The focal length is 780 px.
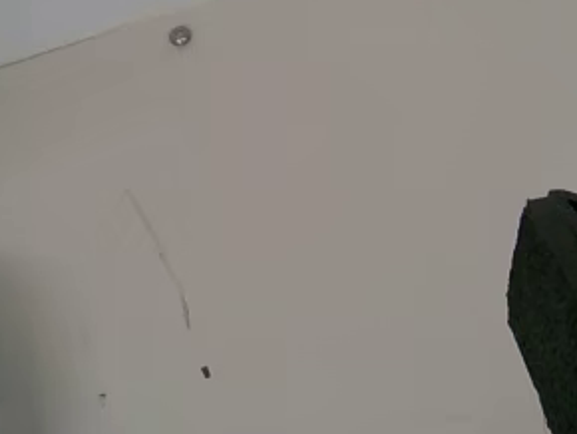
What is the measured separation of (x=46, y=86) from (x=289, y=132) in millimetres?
159

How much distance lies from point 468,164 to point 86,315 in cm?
23.8

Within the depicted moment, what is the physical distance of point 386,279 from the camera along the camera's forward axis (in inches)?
17.43

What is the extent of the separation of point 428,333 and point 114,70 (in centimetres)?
25.1

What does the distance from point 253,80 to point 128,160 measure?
0.091 metres

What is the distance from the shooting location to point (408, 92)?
0.471 meters

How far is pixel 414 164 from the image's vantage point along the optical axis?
0.459 meters

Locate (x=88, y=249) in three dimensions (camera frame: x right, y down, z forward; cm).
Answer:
(-11.7, 1.9, 45.9)

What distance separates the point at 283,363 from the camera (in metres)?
0.434

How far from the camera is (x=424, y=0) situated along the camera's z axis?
0.487 m

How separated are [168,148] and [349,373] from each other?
17.0 centimetres

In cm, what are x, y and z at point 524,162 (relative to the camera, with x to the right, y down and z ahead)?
(13.9, -3.3, 45.5)

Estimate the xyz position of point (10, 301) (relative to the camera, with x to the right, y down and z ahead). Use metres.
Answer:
(-0.160, 0.048, 0.453)

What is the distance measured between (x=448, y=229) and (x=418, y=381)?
8.6 cm

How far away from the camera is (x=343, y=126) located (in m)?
0.469

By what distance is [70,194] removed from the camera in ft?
1.537

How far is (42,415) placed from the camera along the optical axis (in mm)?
435

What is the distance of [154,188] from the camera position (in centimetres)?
46.6
